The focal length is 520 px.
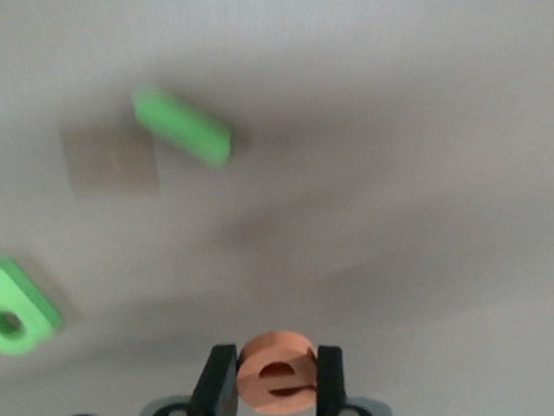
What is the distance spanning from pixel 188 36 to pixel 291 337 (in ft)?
0.328

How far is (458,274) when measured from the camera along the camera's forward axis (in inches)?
7.54

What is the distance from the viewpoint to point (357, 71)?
16.8 centimetres

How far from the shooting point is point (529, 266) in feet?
0.624

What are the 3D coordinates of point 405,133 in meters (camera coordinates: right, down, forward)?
(0.044, -0.026, 0.175)

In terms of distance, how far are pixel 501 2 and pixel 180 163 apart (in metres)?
0.118

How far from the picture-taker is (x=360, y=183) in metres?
0.180

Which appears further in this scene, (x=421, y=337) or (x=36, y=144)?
(x=421, y=337)

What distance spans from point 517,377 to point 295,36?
0.159 metres

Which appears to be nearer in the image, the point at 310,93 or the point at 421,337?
the point at 310,93

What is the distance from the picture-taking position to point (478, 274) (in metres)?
0.191

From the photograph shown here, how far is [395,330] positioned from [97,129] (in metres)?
0.130

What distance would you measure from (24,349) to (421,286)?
14.6 cm

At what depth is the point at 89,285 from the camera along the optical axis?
19.4 cm

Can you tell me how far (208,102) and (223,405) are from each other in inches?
3.67

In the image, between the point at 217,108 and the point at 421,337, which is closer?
the point at 217,108

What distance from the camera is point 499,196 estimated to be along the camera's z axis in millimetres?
181

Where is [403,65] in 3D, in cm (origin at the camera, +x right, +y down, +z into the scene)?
(4.2, -4.7, 16.7)

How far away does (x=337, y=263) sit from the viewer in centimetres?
19.0

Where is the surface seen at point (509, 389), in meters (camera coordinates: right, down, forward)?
(0.095, 0.074, 0.208)

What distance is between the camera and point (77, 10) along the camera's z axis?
164 mm
